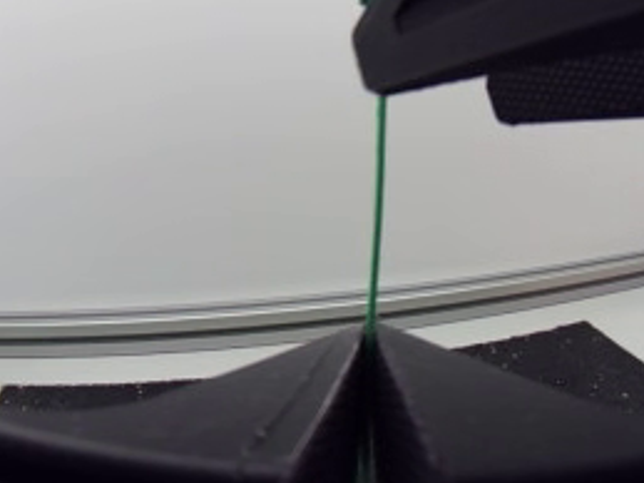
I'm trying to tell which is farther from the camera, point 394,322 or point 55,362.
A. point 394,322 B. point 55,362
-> A
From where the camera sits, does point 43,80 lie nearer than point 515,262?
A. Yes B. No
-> A
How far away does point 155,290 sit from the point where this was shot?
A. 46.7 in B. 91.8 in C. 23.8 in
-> C
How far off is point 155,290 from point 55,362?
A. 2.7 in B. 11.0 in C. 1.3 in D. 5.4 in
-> D
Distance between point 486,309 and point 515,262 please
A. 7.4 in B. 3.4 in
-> B
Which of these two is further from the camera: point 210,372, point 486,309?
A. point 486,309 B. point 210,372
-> A
